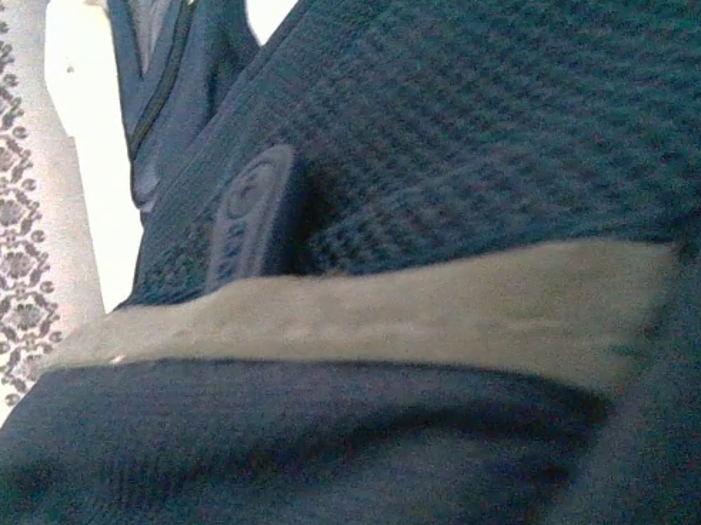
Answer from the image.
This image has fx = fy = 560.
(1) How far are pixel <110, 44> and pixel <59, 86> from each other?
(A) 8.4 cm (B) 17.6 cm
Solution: A
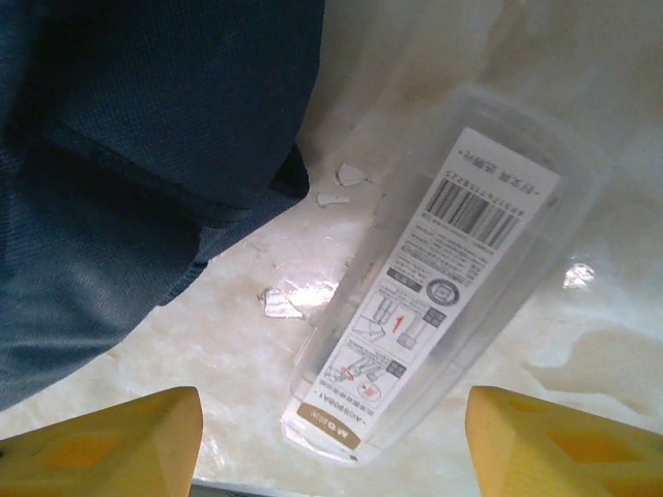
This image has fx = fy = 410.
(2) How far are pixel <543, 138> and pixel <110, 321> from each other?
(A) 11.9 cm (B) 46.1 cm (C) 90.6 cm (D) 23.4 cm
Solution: A
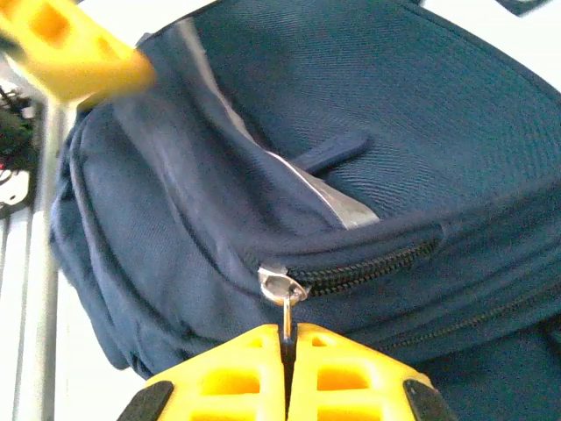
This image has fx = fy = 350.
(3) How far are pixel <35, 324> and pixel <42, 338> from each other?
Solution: 1.5 cm
